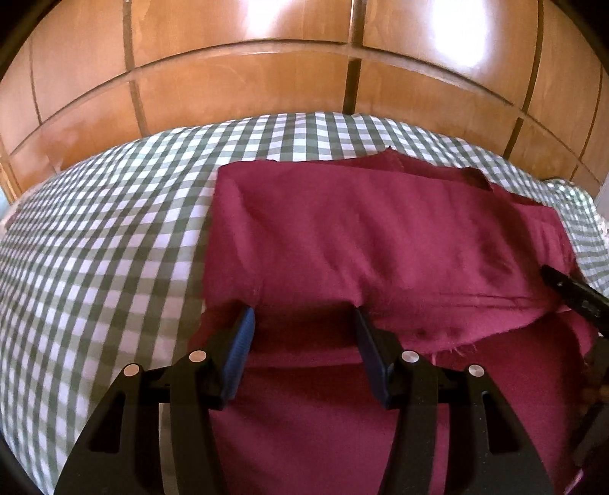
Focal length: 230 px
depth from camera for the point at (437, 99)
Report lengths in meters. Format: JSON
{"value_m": 0.289}
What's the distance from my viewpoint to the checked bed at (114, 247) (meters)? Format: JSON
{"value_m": 0.162}
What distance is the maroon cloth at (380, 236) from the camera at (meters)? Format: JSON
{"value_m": 0.129}
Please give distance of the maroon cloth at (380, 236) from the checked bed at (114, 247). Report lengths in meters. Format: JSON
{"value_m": 0.217}
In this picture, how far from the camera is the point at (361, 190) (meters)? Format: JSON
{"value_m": 0.148}
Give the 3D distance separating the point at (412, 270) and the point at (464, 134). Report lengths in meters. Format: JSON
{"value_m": 0.400}
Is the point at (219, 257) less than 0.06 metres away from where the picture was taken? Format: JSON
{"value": false}
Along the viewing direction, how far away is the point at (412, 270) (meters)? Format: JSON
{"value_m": 0.120}
